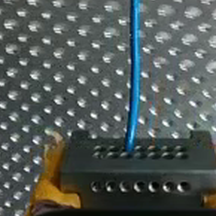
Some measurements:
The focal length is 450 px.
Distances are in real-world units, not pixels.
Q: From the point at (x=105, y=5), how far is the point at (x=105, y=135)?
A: 108 millimetres
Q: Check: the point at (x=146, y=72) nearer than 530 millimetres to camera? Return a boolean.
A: true
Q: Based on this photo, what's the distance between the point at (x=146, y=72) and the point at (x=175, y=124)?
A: 48 millimetres
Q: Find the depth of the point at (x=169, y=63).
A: 341 millimetres
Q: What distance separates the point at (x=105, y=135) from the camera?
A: 377 millimetres
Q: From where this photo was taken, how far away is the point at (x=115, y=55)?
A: 348 millimetres
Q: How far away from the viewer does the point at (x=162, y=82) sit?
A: 348 millimetres
